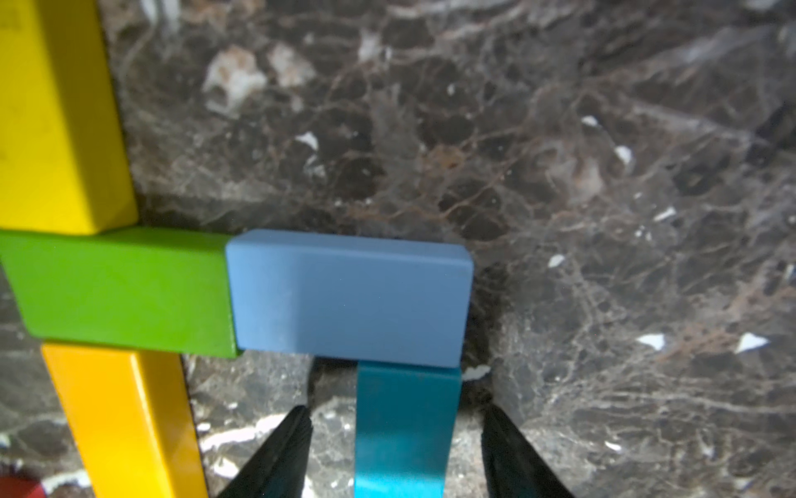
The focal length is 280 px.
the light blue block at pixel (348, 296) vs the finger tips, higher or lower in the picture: higher
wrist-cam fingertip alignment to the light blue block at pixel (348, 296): left by 0.5 in; up by 1.9 in
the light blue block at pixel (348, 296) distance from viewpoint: 2.8 in
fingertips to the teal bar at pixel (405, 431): 0.4 in
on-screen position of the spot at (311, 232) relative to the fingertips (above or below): above
